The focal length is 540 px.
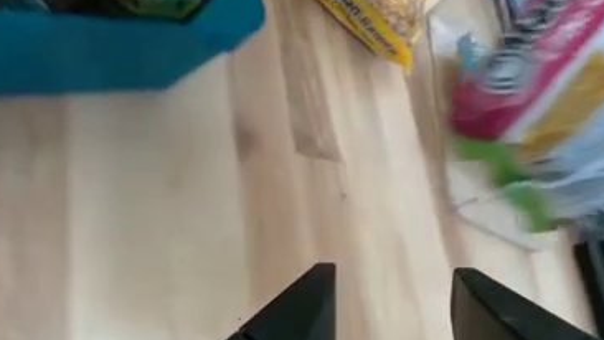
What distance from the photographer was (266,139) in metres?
0.321

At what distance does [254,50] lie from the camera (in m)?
0.345

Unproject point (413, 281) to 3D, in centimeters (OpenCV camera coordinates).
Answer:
(7.6, 7.6, 35.6)

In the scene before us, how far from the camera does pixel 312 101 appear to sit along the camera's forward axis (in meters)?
0.361

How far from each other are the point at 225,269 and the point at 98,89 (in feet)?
0.341

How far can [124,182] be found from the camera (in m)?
0.254

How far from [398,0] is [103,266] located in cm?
28.3

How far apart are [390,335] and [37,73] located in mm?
235

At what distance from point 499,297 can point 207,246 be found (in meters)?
0.200

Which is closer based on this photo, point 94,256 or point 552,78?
point 94,256

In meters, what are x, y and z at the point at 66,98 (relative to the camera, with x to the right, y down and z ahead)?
(-0.105, -0.032, 0.252)

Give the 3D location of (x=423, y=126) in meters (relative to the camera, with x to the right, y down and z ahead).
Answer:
(0.101, -0.036, 0.439)

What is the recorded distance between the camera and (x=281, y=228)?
11.89 inches

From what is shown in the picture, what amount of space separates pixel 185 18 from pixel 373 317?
197 mm

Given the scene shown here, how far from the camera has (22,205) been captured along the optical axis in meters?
0.222

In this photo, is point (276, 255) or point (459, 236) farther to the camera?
point (459, 236)

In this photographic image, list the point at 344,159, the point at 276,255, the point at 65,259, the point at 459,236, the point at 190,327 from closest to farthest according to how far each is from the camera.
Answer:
the point at 65,259 < the point at 190,327 < the point at 276,255 < the point at 344,159 < the point at 459,236

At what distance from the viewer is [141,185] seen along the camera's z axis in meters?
0.259

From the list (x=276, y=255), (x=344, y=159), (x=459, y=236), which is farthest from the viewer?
(x=459, y=236)

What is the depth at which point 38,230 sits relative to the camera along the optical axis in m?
0.222

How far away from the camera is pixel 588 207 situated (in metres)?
0.372

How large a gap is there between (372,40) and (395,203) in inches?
5.04
